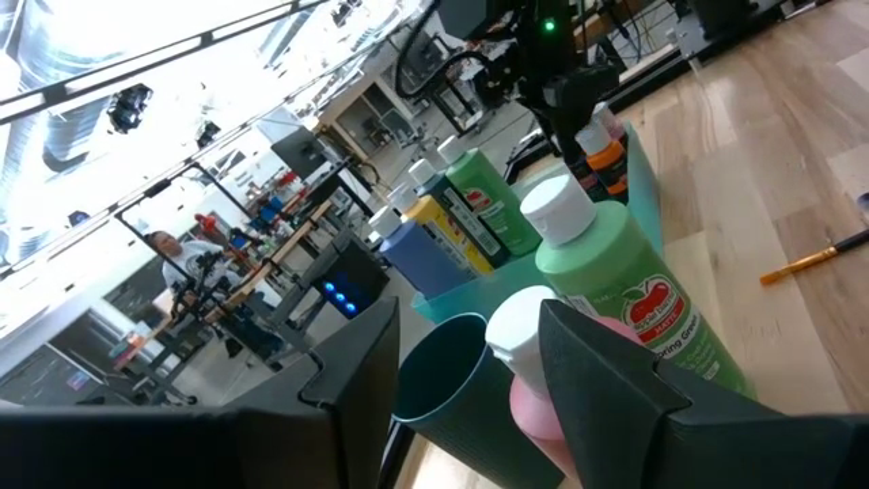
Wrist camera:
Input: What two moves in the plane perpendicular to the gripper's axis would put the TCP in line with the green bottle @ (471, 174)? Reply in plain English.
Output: It's 3 centimeters to the right and 4 centimeters down in the gripper's frame.
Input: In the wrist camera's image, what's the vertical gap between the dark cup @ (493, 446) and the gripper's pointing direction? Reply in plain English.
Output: Around 13 centimeters down, I think.
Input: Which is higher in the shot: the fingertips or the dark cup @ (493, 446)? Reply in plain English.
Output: The fingertips are higher in the shot.
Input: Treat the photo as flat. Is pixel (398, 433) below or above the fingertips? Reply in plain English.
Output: Pixel (398, 433) appears below the fingertips in the photo.
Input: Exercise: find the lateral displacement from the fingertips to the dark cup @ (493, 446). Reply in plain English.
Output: Roughly 2 centimeters to the right.
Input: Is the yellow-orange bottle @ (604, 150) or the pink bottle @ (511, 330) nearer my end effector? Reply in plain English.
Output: It's the pink bottle.
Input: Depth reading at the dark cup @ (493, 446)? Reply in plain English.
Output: 25 centimeters from the camera.
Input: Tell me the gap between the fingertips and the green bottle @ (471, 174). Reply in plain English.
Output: About 40 centimeters.
